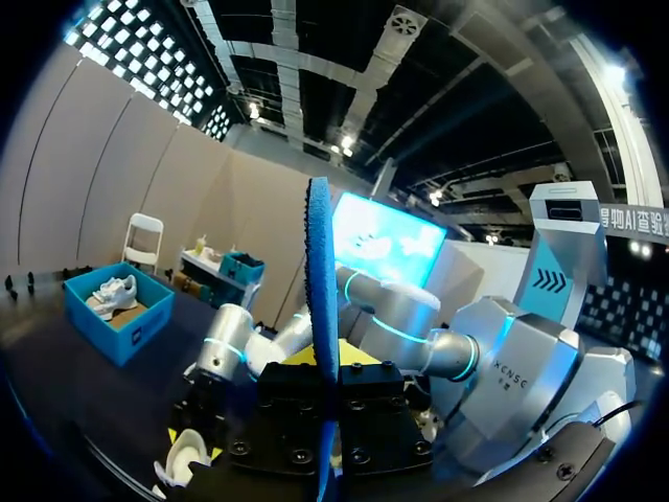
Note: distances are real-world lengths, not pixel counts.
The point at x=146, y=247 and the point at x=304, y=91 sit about 5.01 m from each other.
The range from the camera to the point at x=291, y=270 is 2.39 m.
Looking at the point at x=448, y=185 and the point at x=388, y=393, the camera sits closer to the point at x=388, y=393.
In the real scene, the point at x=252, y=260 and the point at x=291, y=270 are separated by 0.56 m, point to point.
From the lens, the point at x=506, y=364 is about 0.28 m away.
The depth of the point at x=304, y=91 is 4.43 m.
